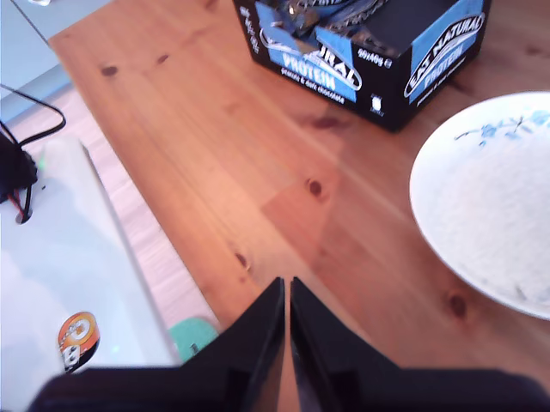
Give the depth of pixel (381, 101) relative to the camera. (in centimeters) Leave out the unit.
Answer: 36.0
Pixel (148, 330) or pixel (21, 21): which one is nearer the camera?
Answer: pixel (148, 330)
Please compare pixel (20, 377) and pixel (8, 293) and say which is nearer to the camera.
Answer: pixel (20, 377)
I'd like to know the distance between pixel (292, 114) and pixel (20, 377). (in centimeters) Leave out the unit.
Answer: 36.3
